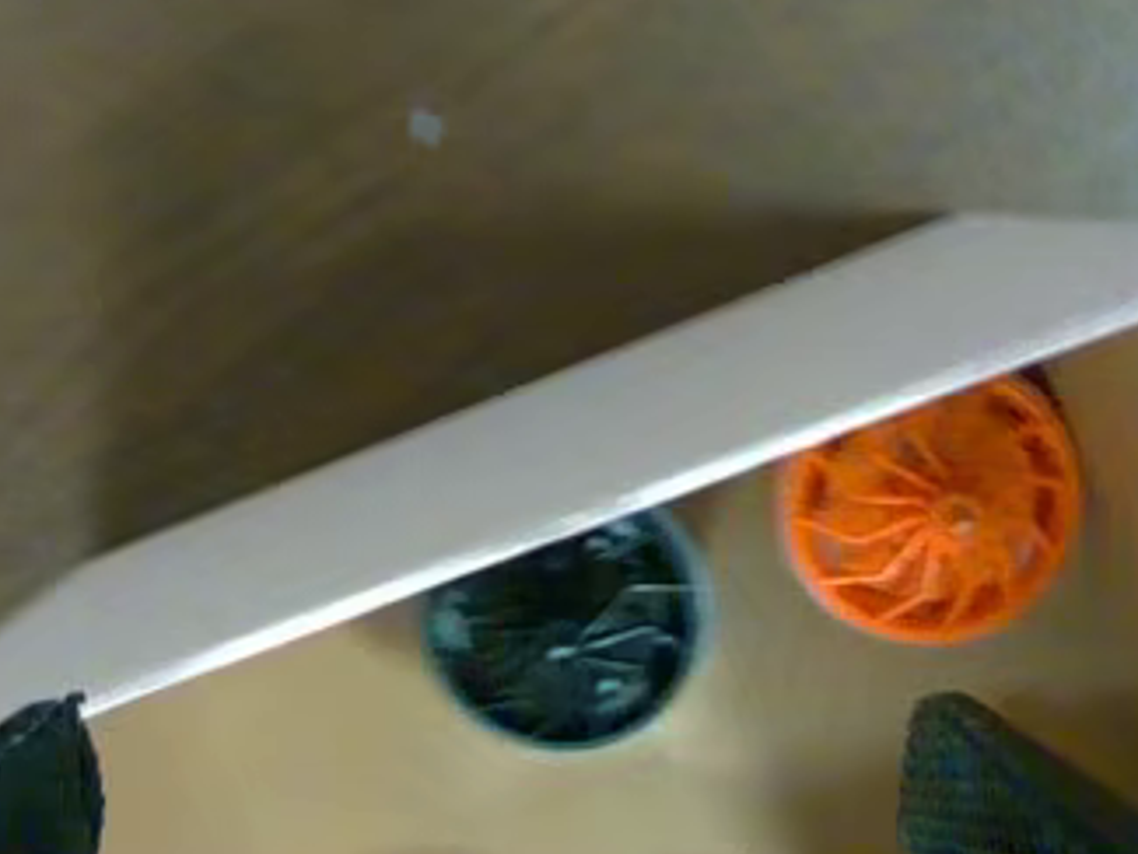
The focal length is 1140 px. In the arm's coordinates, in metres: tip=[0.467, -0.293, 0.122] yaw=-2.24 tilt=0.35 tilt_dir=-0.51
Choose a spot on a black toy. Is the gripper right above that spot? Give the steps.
Black toy: at (569, 621)
Going straight down, the gripper lands at: (545, 458)
Error right in the image ≈ 0.005 m
Error up in the image ≈ -0.024 m
Image right, in the arm's axes = (cos(yaw), sin(yaw)) = (cos(-2.24), sin(-2.24)) = (-0.620, -0.784)
Image up, in the arm's axes = (-sin(yaw), cos(yaw)) = (0.784, -0.620)
Move = error right × image right + error up × image up = 0.005 × (-0.620, -0.784) + (-0.024) × (0.784, -0.620) = (-0.022, 0.011) m
Target = tip + move = (0.467, -0.293) + (-0.022, 0.011) = (0.445, -0.282) m
Distance to move = √((-0.022)² + 0.011²) = 0.025 m
Lined up (within 0.02 m)? 0.025 ≥ 0.02, so no
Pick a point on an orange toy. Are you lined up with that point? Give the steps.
Orange toy: at (936, 509)
Going straight down, the gripper lands at: (545, 458)
Error right in the image ≈ 0.069 m
Error up in the image ≈ -0.003 m
Image right, in the arm's axes = (cos(yaw), sin(yaw)) = (cos(-2.24), sin(-2.24)) = (-0.620, -0.784)
Image up, in the arm's axes = (-sin(yaw), cos(yaw)) = (0.784, -0.620)
Move = error right × image right + error up × image up = 0.069 × (-0.620, -0.784) + (-0.003) × (0.784, -0.620) = (-0.045, -0.052) m
Target = tip + move = (0.467, -0.293) + (-0.045, -0.052) = (0.422, -0.345) m
Distance to move = √((-0.045)² + (-0.052)²) = 0.069 m
Lined up (within 0.02 m)? 0.069 ≥ 0.02, so no
